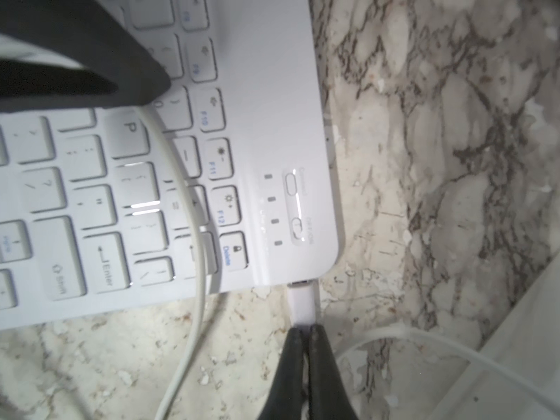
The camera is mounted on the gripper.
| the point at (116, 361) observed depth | 10.7cm. |
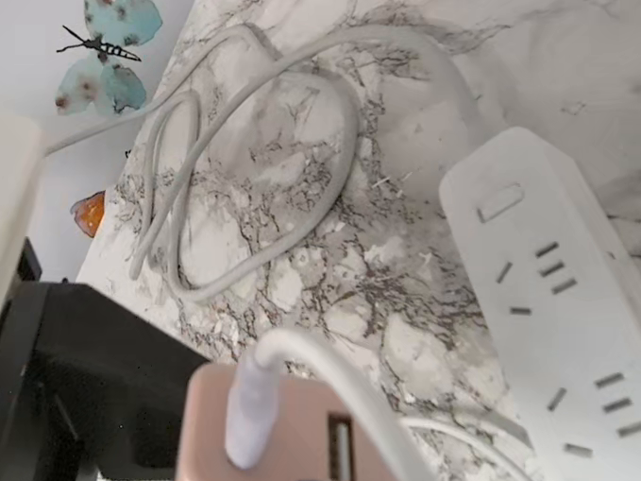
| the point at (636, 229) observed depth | 24.6cm. |
